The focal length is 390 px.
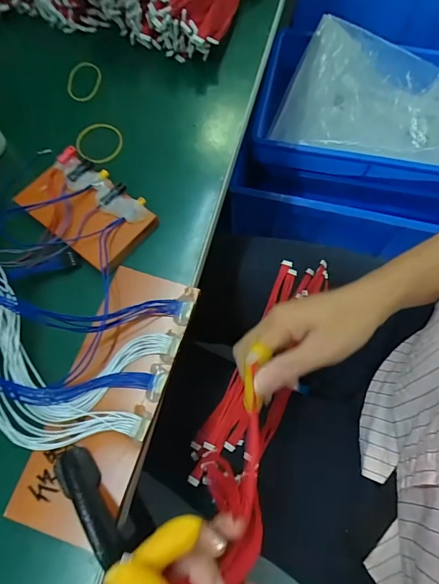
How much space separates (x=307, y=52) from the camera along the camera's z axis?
0.699 metres

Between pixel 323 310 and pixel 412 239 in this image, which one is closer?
pixel 323 310

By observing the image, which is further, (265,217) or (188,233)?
(265,217)

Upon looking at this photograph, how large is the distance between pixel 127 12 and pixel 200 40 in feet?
0.306

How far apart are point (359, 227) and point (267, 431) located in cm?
44.9

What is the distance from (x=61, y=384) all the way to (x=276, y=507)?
0.256m

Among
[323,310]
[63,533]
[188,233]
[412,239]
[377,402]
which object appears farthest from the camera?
[412,239]

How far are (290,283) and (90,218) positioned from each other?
0.234m

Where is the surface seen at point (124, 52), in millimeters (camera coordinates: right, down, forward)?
(-111, -278, 453)

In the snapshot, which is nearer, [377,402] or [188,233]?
[188,233]

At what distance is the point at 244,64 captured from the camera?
45.2 centimetres

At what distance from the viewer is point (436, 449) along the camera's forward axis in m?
0.258

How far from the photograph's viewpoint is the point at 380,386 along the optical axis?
0.405 metres

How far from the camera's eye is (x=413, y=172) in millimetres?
680

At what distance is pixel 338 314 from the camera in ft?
1.066

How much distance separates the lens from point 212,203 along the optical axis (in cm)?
36.7

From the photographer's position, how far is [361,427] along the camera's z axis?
0.402 meters

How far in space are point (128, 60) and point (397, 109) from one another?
53.1 cm

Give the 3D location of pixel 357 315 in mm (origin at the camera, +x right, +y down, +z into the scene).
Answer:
(115, 20, 326)

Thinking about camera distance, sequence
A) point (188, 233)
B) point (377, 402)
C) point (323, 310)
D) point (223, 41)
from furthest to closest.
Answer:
point (223, 41) → point (377, 402) → point (188, 233) → point (323, 310)

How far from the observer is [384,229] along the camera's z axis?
27.41 inches

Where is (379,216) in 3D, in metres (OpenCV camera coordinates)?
(0.277, -0.131, 0.677)

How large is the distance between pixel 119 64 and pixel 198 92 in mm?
99
